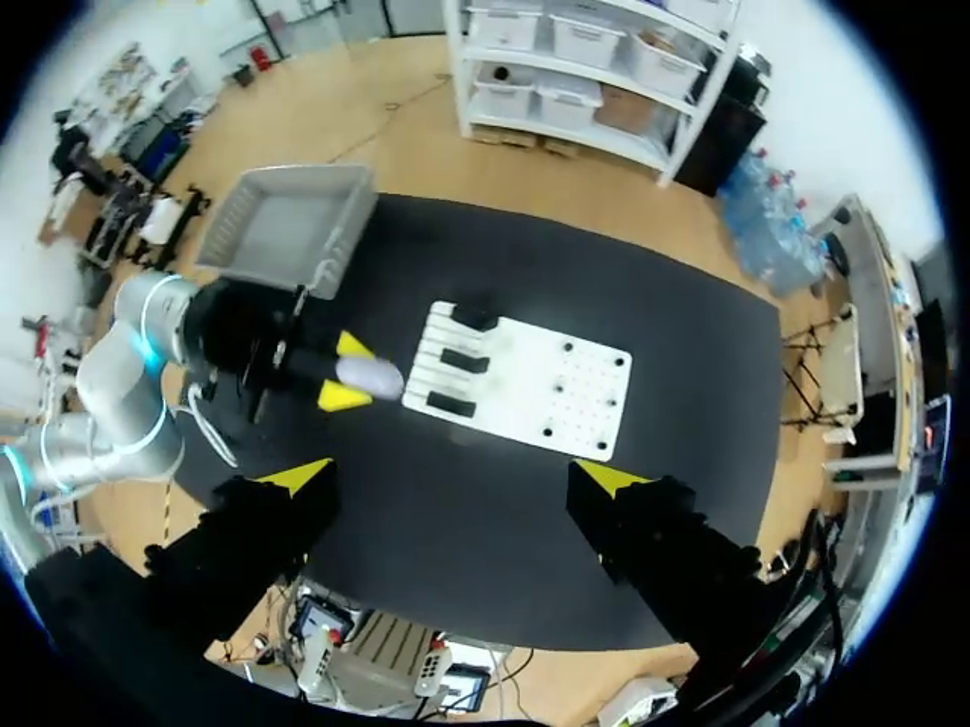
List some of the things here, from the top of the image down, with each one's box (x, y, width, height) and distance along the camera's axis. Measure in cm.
- white storage bin: [474, 64, 61, 54], 118.6 cm
- white storage bin: [537, 71, 66, 58], 111.3 cm
- cardboard box: [594, 85, 62, 50], 114.1 cm
- white storage shelf: [468, 94, 200, 77], 126.3 cm
- gray plastic bin: [197, 165, 180, 135], 52.9 cm
- white perforated board: [403, 301, 231, 161], 41.9 cm

